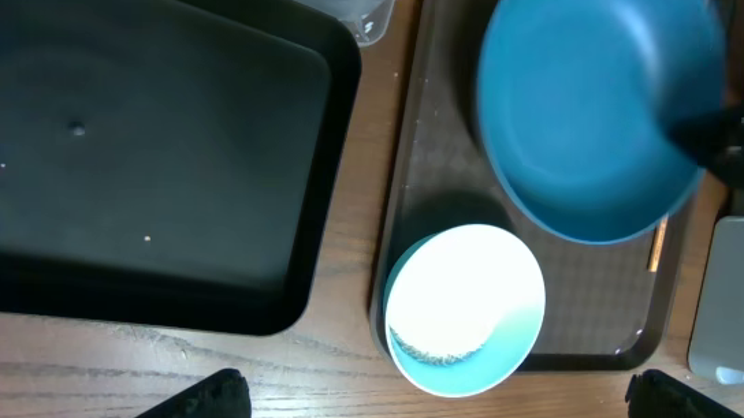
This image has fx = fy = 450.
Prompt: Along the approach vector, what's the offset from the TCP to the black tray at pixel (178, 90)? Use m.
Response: 0.193 m

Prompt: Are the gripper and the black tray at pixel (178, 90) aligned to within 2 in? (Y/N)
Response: N

